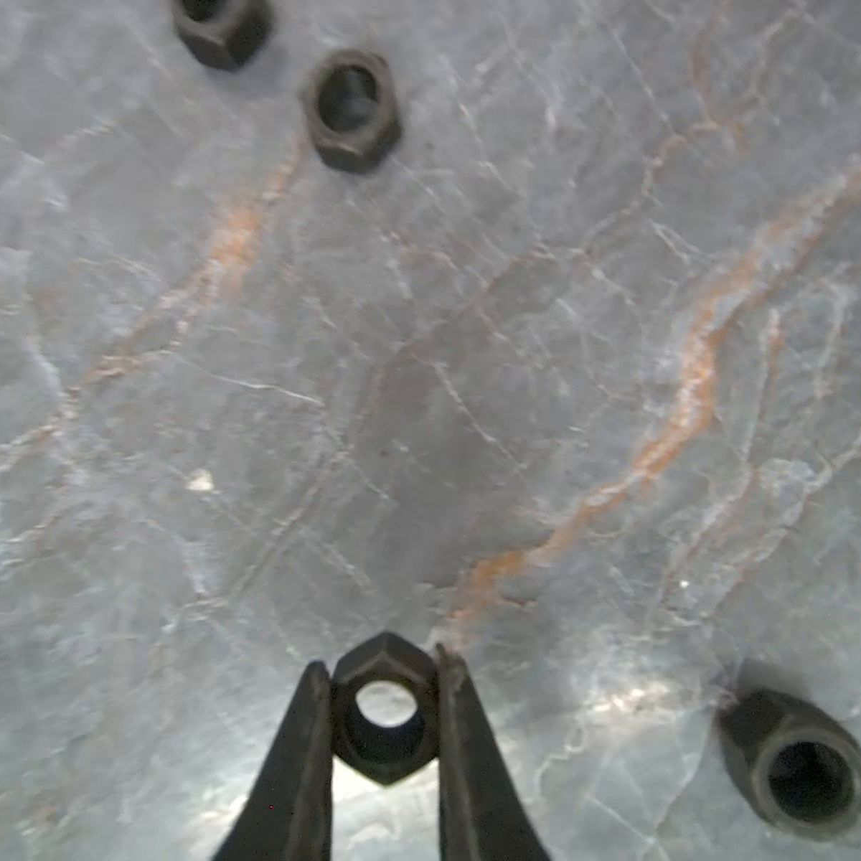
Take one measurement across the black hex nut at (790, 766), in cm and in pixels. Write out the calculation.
Real size: about 2.2 cm
Edges: (748, 800), (842, 727)
Apparent size = sqrt((842 - 748)^2 + (800 - 727)^2) = 119 px
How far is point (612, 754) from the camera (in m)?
0.109
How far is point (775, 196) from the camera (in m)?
0.104
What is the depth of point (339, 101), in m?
0.113
